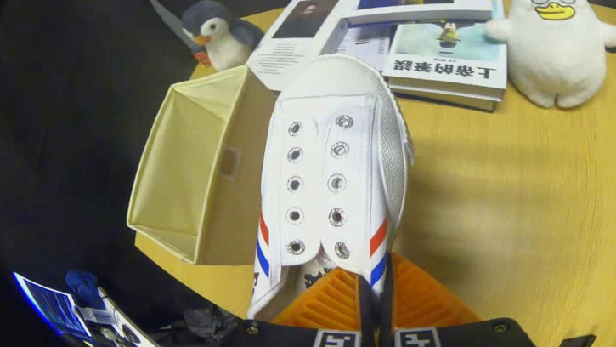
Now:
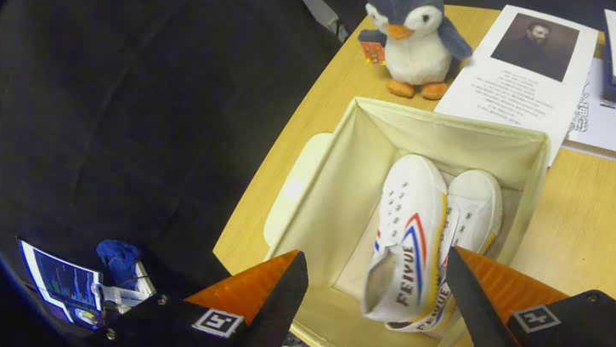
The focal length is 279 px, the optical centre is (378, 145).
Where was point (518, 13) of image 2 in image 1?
[299, 1]
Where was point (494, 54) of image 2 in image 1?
[274, 35]
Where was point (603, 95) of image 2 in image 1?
[360, 37]
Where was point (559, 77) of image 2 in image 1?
[313, 35]
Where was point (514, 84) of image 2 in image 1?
[281, 50]
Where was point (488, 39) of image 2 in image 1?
[273, 26]
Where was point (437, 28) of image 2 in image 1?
[228, 30]
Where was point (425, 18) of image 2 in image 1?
[212, 26]
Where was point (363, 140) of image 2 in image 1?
[185, 114]
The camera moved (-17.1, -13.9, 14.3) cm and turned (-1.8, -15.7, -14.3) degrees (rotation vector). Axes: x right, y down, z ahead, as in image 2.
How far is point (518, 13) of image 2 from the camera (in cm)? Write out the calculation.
Same point in image 1: (299, 1)
Lens distortion: too large to triangulate
Estimated depth ≈ 38.5 cm
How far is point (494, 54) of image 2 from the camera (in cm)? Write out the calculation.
Same point in image 1: (274, 35)
Lens distortion: too large to triangulate
Estimated depth ≈ 36.4 cm
